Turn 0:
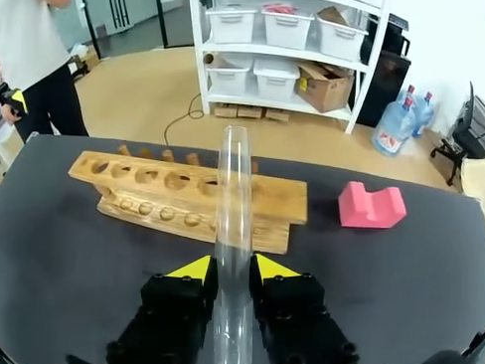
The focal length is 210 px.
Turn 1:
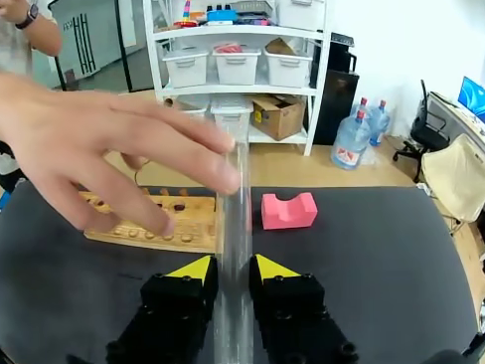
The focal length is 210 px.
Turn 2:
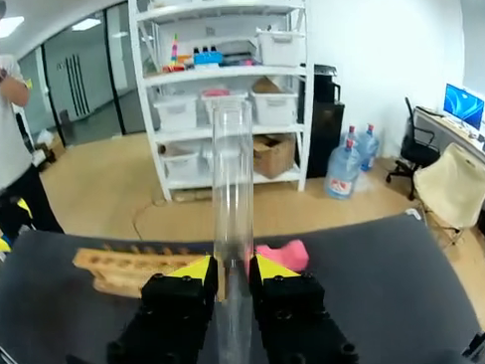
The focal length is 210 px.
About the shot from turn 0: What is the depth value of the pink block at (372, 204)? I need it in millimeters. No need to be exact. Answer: ~224 millimetres
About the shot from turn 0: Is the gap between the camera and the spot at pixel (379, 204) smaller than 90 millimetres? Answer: no
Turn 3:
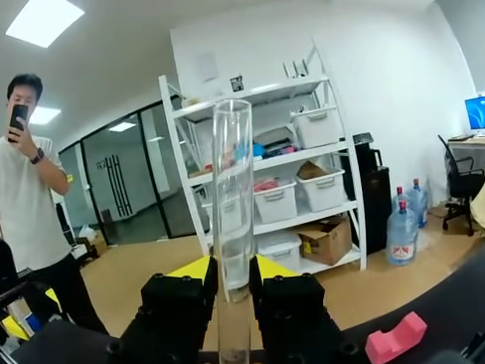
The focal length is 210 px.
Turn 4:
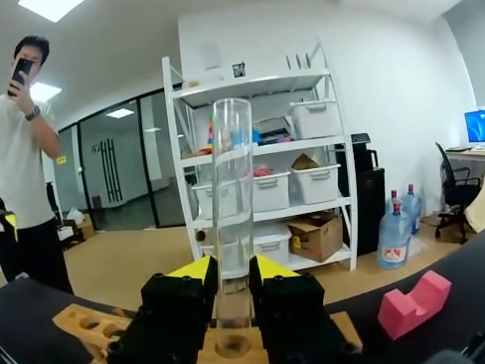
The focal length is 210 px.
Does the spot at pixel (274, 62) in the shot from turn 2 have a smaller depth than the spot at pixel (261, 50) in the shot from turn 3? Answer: yes
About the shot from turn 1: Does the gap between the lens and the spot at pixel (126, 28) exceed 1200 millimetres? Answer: yes
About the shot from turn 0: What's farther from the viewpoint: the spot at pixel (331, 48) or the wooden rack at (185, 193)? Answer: the spot at pixel (331, 48)
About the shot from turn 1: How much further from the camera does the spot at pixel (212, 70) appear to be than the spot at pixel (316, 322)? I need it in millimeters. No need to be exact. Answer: ~1295 millimetres
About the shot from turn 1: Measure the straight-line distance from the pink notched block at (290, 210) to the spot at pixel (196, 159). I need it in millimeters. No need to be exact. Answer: ~239 millimetres
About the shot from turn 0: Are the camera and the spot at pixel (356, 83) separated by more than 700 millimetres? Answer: yes
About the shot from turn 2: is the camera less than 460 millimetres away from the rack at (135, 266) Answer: yes
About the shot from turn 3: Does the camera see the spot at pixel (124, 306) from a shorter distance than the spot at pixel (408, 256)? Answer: no
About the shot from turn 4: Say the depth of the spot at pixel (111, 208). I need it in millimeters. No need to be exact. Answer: ~3349 millimetres
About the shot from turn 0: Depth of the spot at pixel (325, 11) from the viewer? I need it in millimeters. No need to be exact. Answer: ~967 millimetres
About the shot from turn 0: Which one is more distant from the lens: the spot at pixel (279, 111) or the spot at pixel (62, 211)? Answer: the spot at pixel (279, 111)
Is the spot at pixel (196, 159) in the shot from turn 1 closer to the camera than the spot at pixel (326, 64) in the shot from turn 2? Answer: yes
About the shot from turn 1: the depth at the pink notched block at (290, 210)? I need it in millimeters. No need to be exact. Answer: ~320 millimetres
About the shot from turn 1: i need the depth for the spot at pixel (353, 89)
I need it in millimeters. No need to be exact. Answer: ~1413 millimetres
